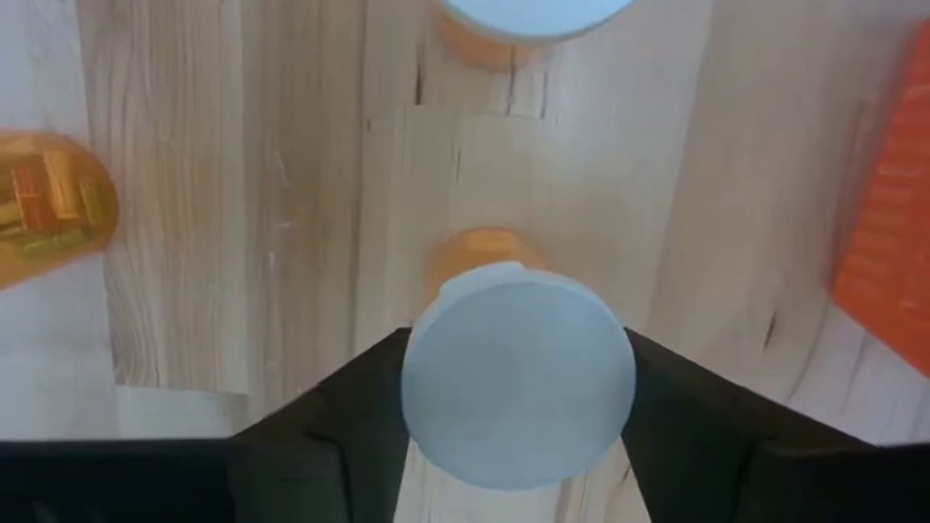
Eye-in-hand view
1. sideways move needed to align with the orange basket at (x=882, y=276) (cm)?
For the orange basket at (x=882, y=276): 10.6 cm right.
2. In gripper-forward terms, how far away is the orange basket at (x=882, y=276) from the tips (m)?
0.027 m more.
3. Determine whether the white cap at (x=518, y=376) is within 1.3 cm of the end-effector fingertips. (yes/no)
No.
